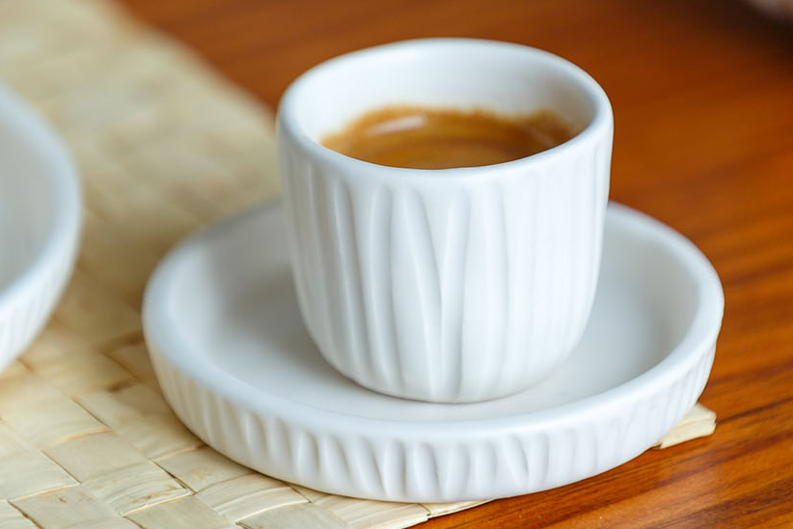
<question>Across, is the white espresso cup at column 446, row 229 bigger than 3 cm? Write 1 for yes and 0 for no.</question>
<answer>1</answer>
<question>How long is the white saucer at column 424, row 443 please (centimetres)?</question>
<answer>10.7</answer>
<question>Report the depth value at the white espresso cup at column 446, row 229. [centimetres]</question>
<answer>49.1</answer>
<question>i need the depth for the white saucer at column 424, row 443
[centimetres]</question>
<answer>49.2</answer>
